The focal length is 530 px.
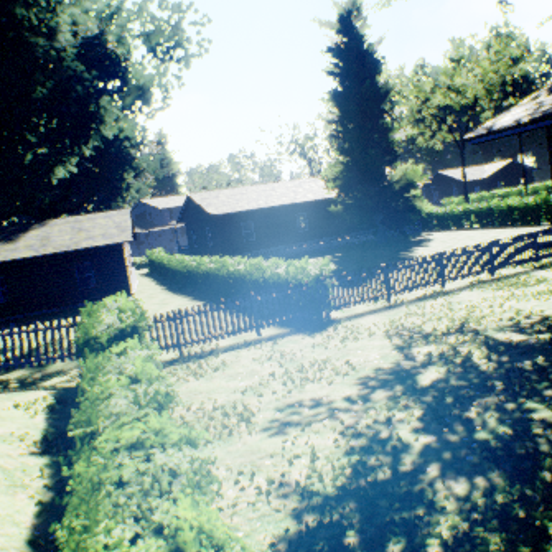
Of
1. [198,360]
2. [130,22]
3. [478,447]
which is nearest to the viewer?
[478,447]

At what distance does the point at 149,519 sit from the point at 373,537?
294 cm

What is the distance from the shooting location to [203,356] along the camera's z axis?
50.6 ft

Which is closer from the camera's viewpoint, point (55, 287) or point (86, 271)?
point (55, 287)

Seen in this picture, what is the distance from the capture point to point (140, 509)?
4227mm

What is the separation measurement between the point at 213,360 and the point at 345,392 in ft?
17.3

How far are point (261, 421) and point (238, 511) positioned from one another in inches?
116

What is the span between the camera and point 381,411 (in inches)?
370

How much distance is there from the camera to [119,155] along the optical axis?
2036 inches

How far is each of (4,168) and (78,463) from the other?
24148mm

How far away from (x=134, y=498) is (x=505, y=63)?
2781 inches

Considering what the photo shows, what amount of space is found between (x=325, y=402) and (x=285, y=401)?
873 mm

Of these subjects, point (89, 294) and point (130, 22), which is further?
point (89, 294)

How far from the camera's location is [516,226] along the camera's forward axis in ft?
131

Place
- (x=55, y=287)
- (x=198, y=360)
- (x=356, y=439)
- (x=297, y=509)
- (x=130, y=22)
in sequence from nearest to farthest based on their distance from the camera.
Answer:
(x=297, y=509) < (x=356, y=439) < (x=198, y=360) < (x=130, y=22) < (x=55, y=287)

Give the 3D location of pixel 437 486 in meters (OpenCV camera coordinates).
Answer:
(2.04, 2.64, 6.76)

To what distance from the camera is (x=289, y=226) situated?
1761 inches

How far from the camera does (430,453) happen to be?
7612 millimetres

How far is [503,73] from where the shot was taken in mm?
65379

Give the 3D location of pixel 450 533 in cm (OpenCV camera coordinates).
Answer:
(188, 274, 577)

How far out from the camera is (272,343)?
15.3 m

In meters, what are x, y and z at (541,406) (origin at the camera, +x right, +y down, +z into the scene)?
(4.28, 2.07, 8.53)

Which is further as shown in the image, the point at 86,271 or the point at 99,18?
the point at 86,271
